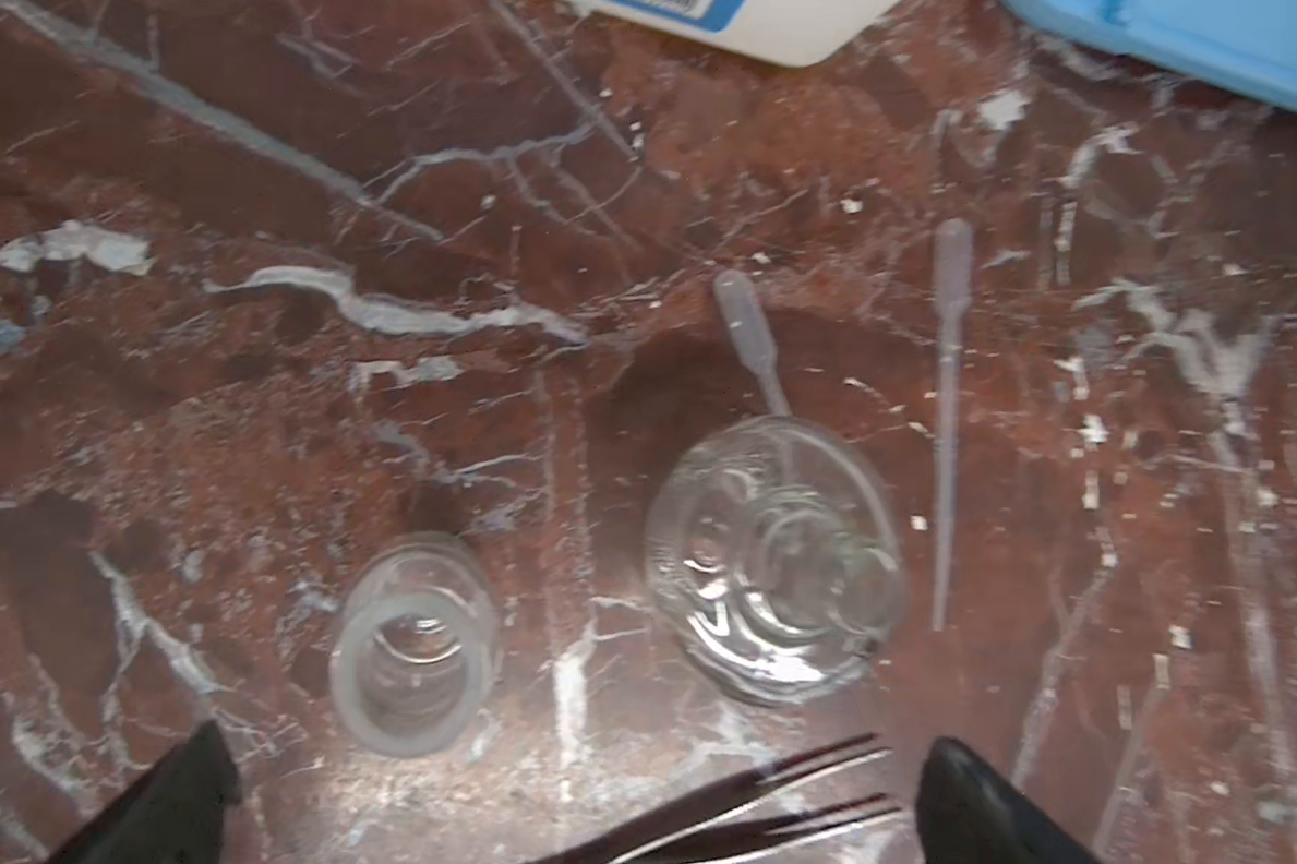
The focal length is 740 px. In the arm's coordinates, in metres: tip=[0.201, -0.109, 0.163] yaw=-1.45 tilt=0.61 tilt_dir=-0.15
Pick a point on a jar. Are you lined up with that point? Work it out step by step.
Jar: pixel (416, 643)
Spot straight below the gripper: (477, 590)
Error right in the image ≈ -0.019 m
Error up in the image ≈ 0.000 m
Image right, in the arm's axes = (cos(yaw), sin(yaw)) = (cos(-1.45), sin(-1.45)) = (0.121, -0.993)
Image up, in the arm's axes = (-sin(yaw), cos(yaw)) = (0.993, 0.121)
Move = error right × image right + error up × image up = -0.019 × (0.121, -0.993) + 0.000 × (0.993, 0.121) = (-0.002, 0.019) m
Goal = tip + move = (0.201, -0.109) + (-0.002, 0.019) = (0.199, -0.090) m
Length of the move = √((-0.002)² + 0.019²) = 0.019 m
Lined up (within 0.02 m)? 0.019 < 0.02, so yes
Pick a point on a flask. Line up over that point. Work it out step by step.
Flask: pixel (772, 558)
Spot straight below the gripper: (477, 590)
Error right in the image ≈ 0.074 m
Error up in the image ≈ 0.015 m
Image right, in the arm's axes = (cos(yaw), sin(yaw)) = (cos(-1.45), sin(-1.45)) = (0.121, -0.993)
Image up, in the arm's axes = (-sin(yaw), cos(yaw)) = (0.993, 0.121)
Move = error right × image right + error up × image up = 0.074 × (0.121, -0.993) + 0.015 × (0.993, 0.121) = (0.024, -0.072) m
Goal = tip + move = (0.201, -0.109) + (0.024, -0.072) = (0.225, -0.181) m
Length of the move = √(0.024² + (-0.072)²) = 0.076 m
Lined up before the move (within 0.02 m)? 0.076 ≥ 0.02, so no
